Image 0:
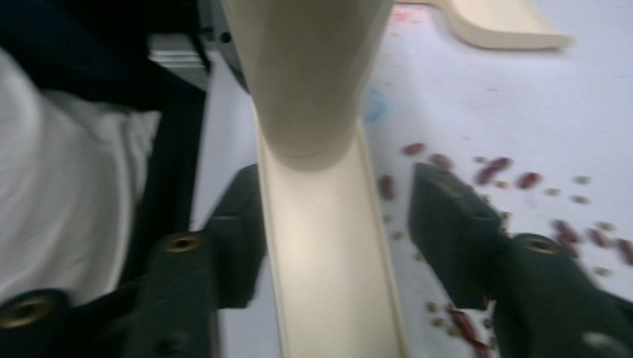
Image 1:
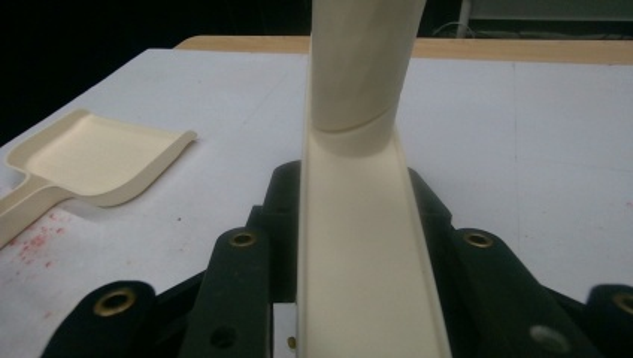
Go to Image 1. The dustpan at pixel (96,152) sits 32.7 cm from the camera.
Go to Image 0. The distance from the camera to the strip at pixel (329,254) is 7.8 cm.
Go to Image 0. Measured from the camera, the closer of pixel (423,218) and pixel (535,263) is pixel (535,263).
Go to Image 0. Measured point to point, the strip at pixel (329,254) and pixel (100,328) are 4.8 cm apart.
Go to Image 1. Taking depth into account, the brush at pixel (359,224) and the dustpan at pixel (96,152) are 34.2 cm apart.
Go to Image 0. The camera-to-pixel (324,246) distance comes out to 7.9 cm.
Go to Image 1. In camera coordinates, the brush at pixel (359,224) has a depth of 7.9 cm.
